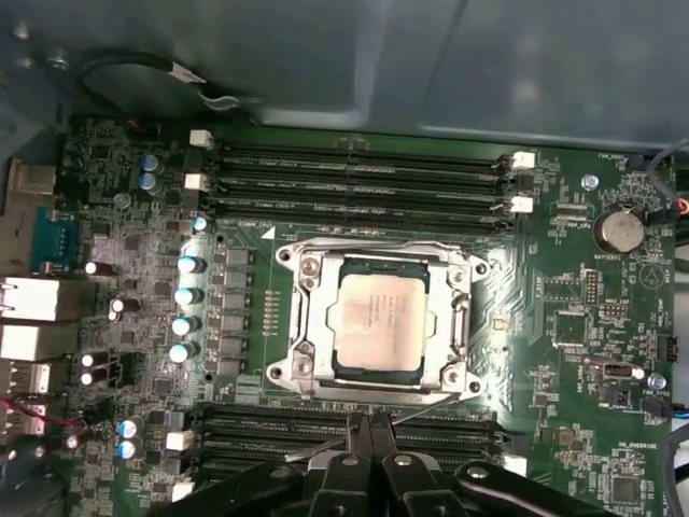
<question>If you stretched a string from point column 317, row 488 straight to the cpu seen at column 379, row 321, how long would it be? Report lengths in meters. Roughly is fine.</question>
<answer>Roughly 0.10 m in a straight line.</answer>
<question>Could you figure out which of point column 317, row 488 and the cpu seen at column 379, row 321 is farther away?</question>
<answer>The cpu seen at column 379, row 321 is the farther one.</answer>
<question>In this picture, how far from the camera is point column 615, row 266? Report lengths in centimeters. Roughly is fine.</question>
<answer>Around 21 cm.</answer>
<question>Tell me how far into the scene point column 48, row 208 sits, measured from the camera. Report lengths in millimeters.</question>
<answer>I'd say 201 mm.</answer>
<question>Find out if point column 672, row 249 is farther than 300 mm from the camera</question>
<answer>No.</answer>
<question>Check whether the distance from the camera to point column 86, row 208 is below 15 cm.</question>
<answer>No.</answer>
